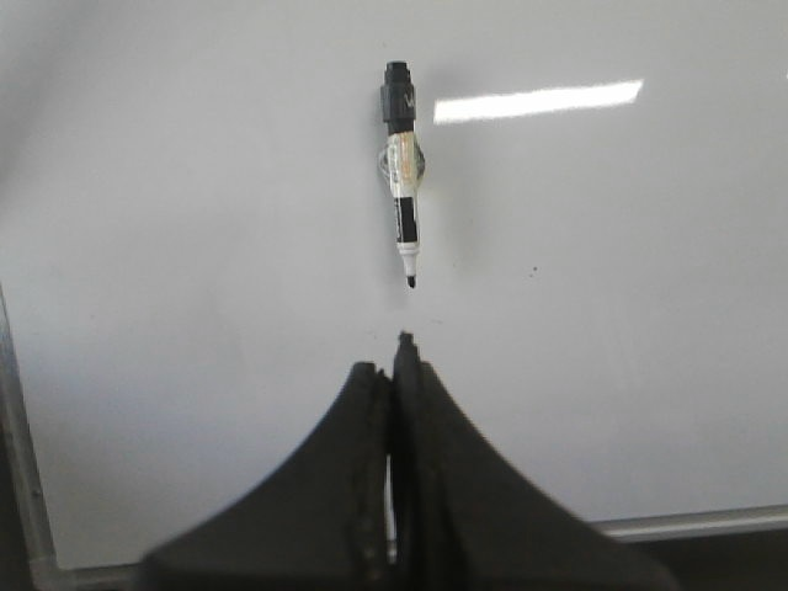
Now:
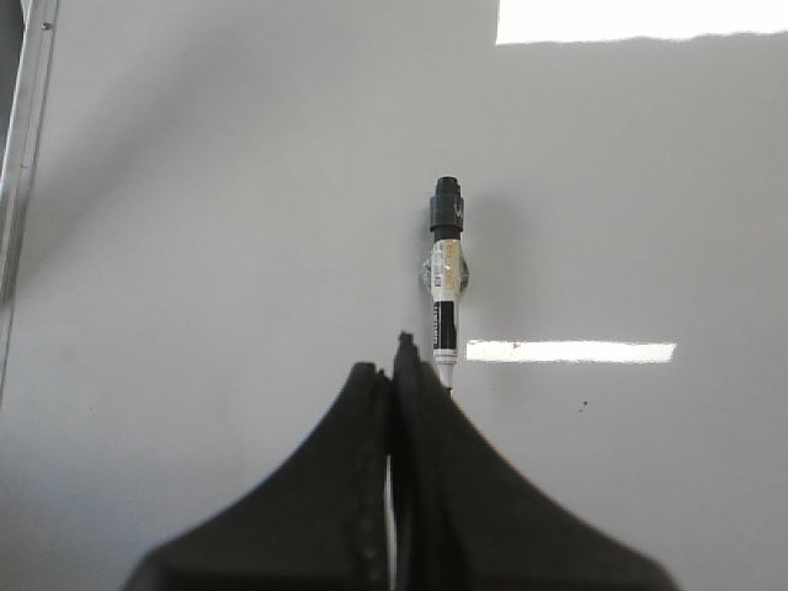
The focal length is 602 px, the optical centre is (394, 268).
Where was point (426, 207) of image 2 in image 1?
[377, 92]
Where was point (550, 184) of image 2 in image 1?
[503, 52]
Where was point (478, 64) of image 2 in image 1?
out of view
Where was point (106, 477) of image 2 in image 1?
[123, 371]
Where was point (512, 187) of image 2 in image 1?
[464, 60]
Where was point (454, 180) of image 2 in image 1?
[404, 65]
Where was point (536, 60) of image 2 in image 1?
out of view
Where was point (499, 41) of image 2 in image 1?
out of view
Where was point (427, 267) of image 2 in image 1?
[384, 160]
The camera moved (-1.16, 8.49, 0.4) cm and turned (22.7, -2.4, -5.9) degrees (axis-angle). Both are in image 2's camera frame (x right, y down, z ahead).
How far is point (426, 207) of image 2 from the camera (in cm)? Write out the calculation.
In image 1: (377, 92)
Lens distortion: small
Without the rotation = (377, 92) rotated by (-22.7, 2.4, 5.9) degrees = (408, 336)
Disparity in y = 336 - 207 = 129 px
Pixels from centre = 336 - 268 = 68 px
Depth = (focal length * move down - pixels from centre * move ahead) / disparity = (602 * 8.49 - 68 * 0.4) / 129 = (5110.98 - 27.2) / 129 = 5083.78 / 129 = 39.4 cm
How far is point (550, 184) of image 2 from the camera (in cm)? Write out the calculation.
In image 1: (503, 52)
Lens distortion: small
Without the rotation = (503, 52) rotated by (-22.7, 2.4, 5.9) degrees = (532, 311)
Disparity in y = 311 - 184 = 127 px
Pixels from centre = 311 - 268 = 43 px
Depth = (focal length * move down - pixels from centre * move ahead) / disparity = (602 * 8.49 - 43 * 0.4) / 127 = (5110.98 - 17.2) / 127 = 5093.78 / 127 = 40.1 cm
